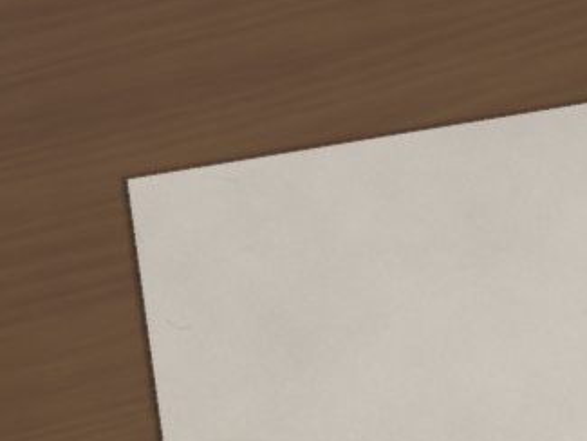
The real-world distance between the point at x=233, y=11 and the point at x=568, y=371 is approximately 12.0 centimetres.
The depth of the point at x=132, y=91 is 59.1 centimetres.
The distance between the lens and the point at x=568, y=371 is 55.1 centimetres.
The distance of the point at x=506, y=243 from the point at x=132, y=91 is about 9.5 centimetres.
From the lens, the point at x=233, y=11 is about 59.9 centimetres away.
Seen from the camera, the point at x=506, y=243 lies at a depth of 56.5 centimetres.
